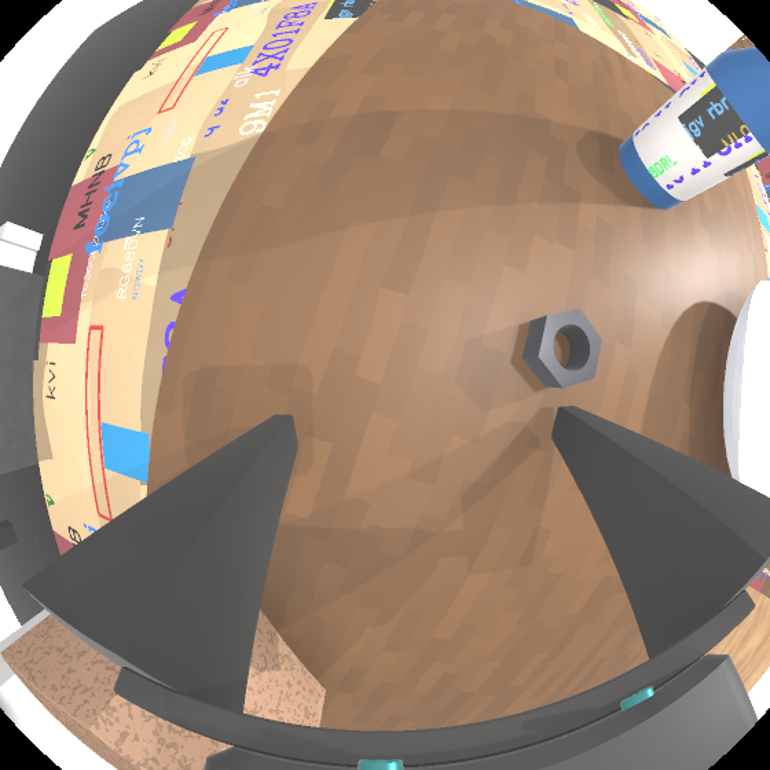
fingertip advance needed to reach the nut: 0.4 inches
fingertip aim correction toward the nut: right 2.3 inches, up 1.1 inches
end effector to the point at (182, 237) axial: 1.4 inches
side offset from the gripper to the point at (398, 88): left 0.4 inches
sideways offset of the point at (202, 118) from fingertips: left 4.4 inches
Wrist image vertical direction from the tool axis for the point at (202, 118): up
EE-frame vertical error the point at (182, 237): up 2.8 inches
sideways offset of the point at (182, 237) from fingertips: left 4.1 inches
